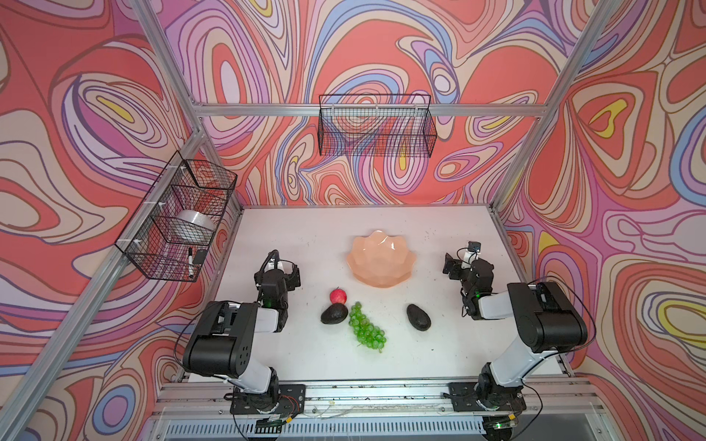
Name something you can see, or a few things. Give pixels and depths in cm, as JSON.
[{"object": "green fake grape bunch", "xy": [372, 336], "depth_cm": 82.2}, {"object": "dark avocado", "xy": [335, 313], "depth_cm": 85.4}, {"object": "silver tape roll", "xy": [206, 222], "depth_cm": 75.3}, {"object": "aluminium front rail", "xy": [540, 401], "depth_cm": 66.9}]
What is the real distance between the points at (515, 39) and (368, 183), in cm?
67.4
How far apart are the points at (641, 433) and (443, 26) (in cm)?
116.8
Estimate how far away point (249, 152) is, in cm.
106.0
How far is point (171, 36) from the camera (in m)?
0.761
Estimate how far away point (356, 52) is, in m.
0.822
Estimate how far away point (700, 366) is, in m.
0.529
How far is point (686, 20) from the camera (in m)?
0.550
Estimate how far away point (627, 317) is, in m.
0.667
